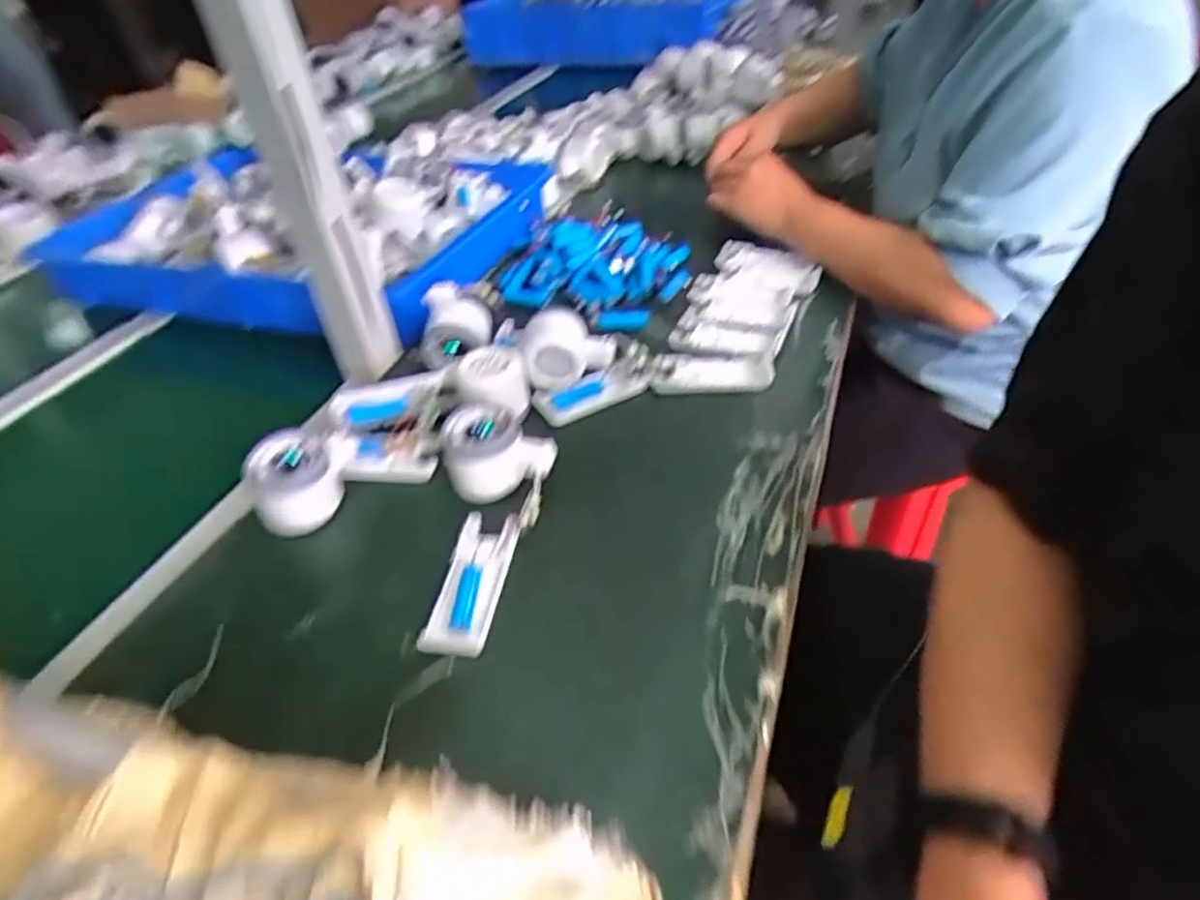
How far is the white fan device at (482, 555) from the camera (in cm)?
48.5
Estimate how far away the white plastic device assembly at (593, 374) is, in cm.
60.3
